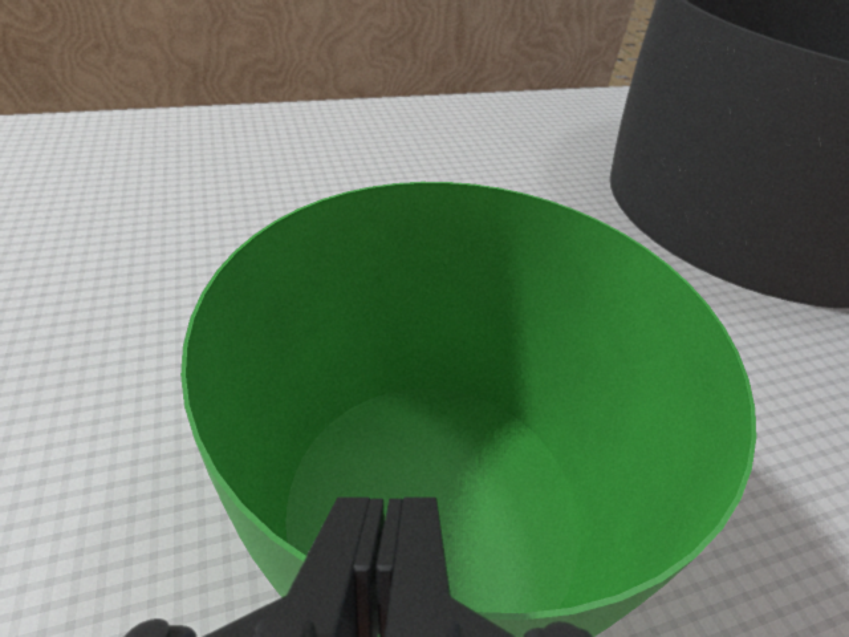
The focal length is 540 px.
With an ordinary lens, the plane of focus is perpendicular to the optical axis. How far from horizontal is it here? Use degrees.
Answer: 46°
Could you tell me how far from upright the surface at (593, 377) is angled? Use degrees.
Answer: 8°
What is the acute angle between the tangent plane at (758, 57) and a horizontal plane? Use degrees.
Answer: 90°
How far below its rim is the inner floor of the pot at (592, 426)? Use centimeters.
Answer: 10.9 cm
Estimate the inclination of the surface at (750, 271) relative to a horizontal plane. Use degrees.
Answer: 81°
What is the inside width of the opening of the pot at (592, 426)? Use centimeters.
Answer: 15.3 cm
